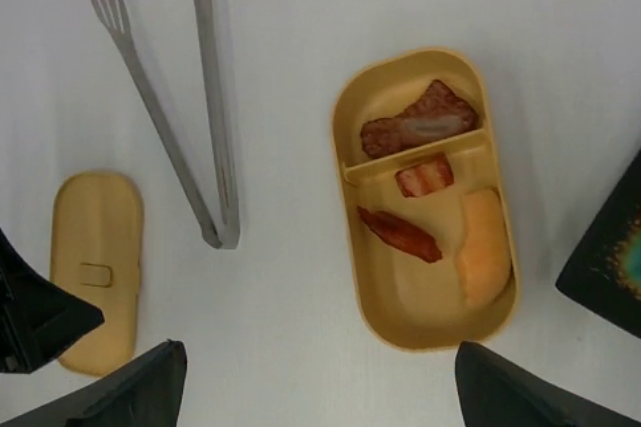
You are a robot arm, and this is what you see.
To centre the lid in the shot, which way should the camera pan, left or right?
left

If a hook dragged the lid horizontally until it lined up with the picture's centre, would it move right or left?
right

